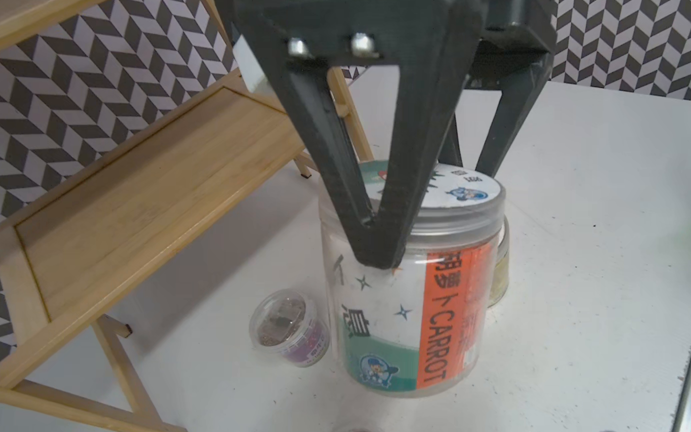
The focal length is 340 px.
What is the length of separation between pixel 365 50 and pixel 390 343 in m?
0.09

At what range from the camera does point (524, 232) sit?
381mm

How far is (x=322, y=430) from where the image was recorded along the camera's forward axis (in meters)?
0.33

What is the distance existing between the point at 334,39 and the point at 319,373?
34.1cm

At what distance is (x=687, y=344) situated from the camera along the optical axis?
0.25m

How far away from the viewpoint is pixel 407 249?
114 mm

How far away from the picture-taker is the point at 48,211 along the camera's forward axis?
40.5 cm

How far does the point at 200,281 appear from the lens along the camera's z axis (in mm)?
523

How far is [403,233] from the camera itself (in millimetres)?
108

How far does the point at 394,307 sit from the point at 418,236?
28 mm

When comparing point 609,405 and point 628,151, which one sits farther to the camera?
point 628,151

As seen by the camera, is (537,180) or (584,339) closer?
(584,339)

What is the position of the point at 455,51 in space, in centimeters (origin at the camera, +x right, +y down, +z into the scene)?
(2.7, -3.7, 8.1)

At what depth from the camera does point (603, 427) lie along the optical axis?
9.29 inches

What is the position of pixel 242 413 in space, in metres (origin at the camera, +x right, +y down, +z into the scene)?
(-0.108, 0.200, 0.369)

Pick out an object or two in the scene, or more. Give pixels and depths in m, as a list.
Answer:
- carrot jar (402,313): 0.122 m

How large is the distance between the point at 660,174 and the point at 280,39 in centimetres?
48.6

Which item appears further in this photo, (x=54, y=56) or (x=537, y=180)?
(x=54, y=56)
